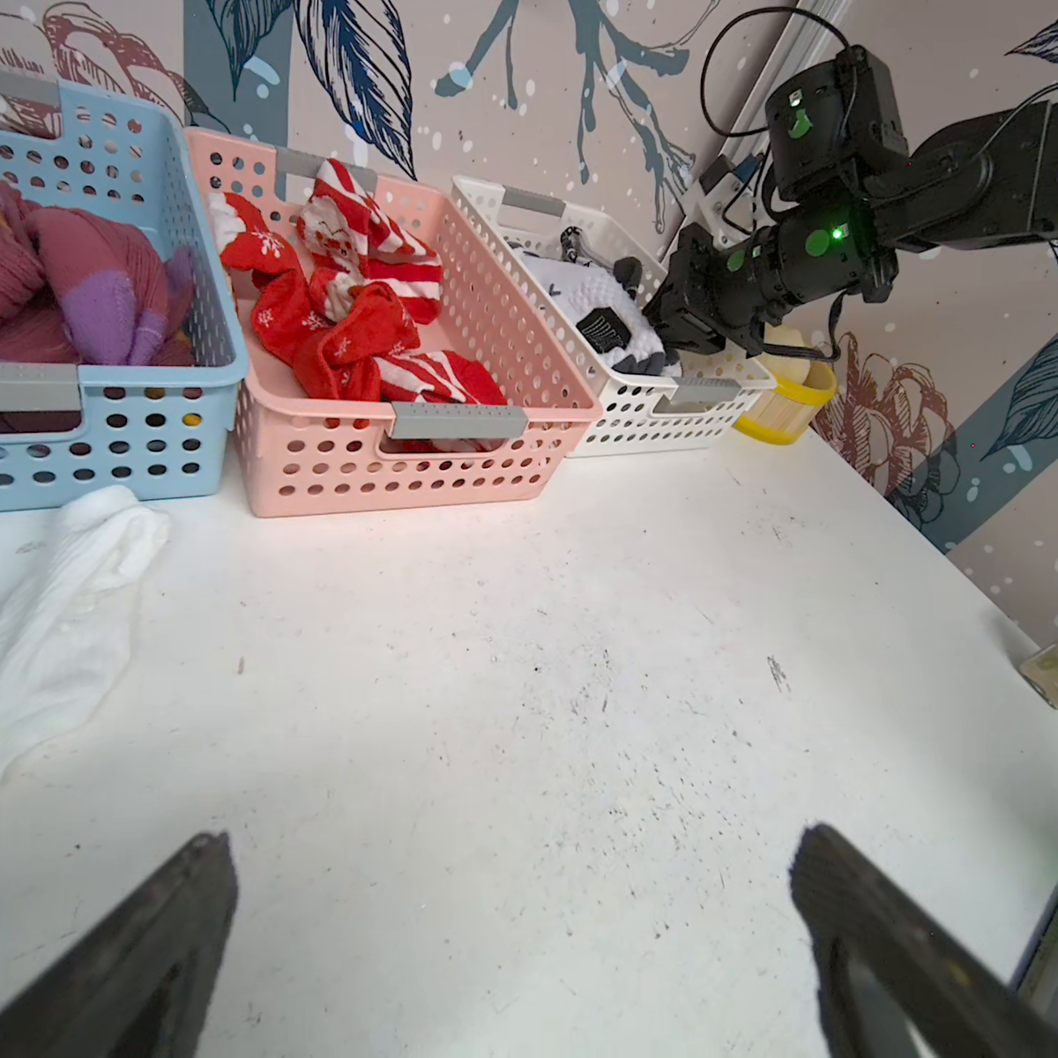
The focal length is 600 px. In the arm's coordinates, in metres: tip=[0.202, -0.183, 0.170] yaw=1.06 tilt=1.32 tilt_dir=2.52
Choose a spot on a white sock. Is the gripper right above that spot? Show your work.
White sock: pixel (30, 640)
Spot straight below the gripper: (327, 1038)
Error right in the image ≈ -0.136 m
Error up in the image ≈ 0.099 m
Image right, in the arm's axes = (cos(yaw), sin(yaw)) = (cos(1.06), sin(1.06)) = (0.489, 0.872)
Image up, in the arm's axes = (-sin(yaw), cos(yaw)) = (-0.872, 0.489)
Move = error right * image right + error up * image up = -0.136 * (0.489, 0.872) + 0.099 * (-0.872, 0.489) = (-0.153, -0.070) m
Target = tip + move = (0.202, -0.183) + (-0.153, -0.070) = (0.049, -0.253) m
Length of the move = sqrt((-0.153)^2 + (-0.070)^2) = 0.168 m
Lined up (within 0.02 m)? 0.168 >= 0.02, so no
